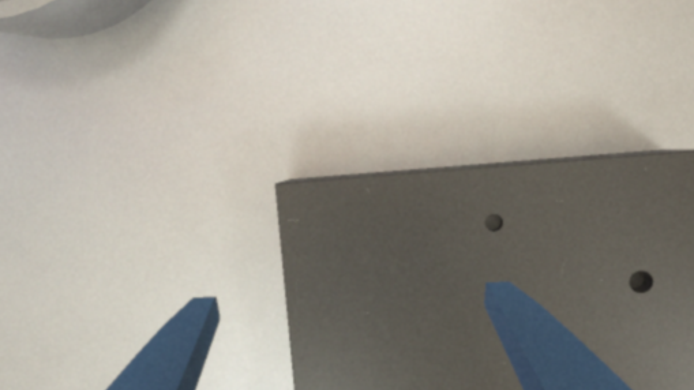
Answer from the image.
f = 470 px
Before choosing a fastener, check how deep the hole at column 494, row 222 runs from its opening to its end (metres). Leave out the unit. 0.003
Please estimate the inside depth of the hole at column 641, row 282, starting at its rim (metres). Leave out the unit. 0.005
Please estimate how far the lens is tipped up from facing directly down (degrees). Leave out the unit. 7
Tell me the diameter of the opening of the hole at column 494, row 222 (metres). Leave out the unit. 0.006
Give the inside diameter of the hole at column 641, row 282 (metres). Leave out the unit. 0.007
